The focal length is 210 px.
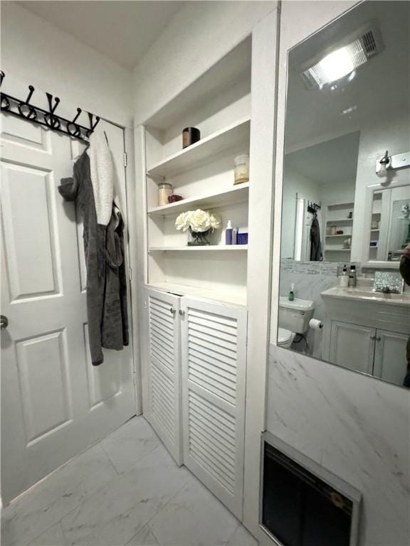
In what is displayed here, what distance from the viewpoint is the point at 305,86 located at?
727 millimetres

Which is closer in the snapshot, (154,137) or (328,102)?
(328,102)

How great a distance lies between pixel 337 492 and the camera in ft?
2.35

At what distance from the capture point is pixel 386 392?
61 cm

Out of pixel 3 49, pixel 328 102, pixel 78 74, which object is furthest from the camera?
pixel 78 74

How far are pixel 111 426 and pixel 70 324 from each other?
835mm

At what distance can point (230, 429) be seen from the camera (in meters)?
1.01

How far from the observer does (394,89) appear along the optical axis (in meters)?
0.59

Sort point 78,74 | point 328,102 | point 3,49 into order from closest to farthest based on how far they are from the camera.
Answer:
point 328,102 → point 3,49 → point 78,74

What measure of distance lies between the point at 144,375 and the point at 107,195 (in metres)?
1.28

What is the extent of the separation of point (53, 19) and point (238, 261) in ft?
5.12

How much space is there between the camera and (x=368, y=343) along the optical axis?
66 centimetres

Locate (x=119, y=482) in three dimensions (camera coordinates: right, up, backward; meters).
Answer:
(-0.49, -1.20, -1.20)

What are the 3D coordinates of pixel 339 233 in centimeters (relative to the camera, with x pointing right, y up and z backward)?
(46, 13, -71)

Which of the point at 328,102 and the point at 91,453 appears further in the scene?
the point at 91,453

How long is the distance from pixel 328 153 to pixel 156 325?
1246 millimetres

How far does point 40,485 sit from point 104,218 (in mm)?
1558

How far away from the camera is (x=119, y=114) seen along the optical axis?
4.55 feet

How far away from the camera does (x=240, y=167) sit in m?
0.95

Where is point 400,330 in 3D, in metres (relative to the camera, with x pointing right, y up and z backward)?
(0.56, -0.17, -0.60)

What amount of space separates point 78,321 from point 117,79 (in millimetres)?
1577

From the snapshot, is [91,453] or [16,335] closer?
[16,335]

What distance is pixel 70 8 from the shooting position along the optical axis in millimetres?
1023
